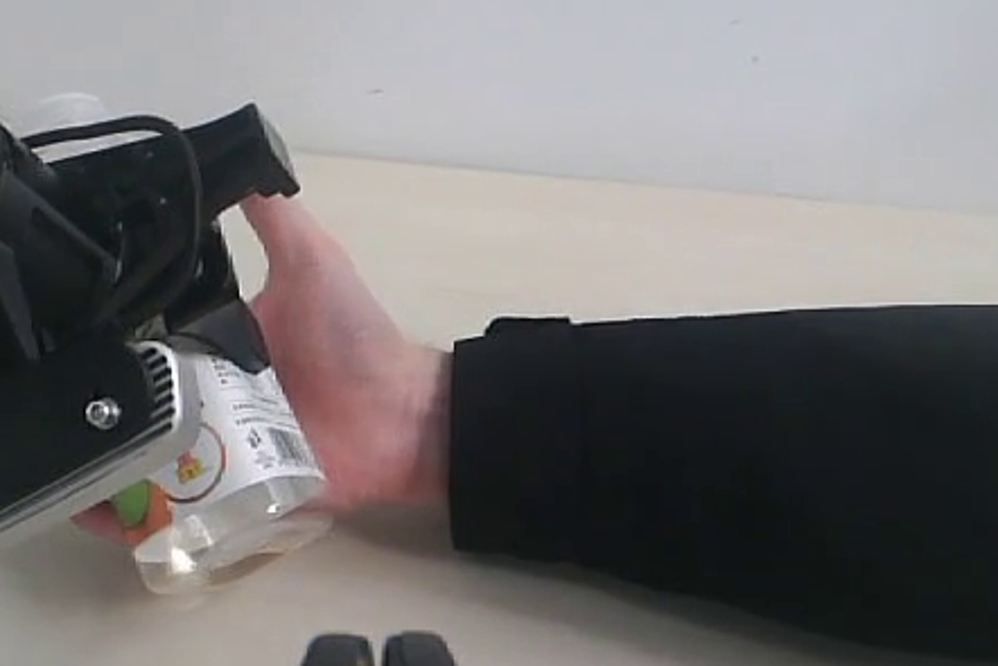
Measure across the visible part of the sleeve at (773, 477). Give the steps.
True span ≈ 10.4 cm
Edge pixels: (773, 312), (773, 619)
Span in pixels = 619 - 312 = 307 px
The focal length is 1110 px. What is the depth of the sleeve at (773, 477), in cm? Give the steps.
Depth = focal length × true span / span in pixels = 1110 × 10.4 / 307 = 37.6 cm
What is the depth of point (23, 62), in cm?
69.9
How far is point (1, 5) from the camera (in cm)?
67.7
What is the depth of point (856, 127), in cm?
63.0
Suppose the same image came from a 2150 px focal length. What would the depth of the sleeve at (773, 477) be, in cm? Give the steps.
Depth = focal length × true span / span in pixels = 2150 × 10.4 / 307 = 72.8 cm
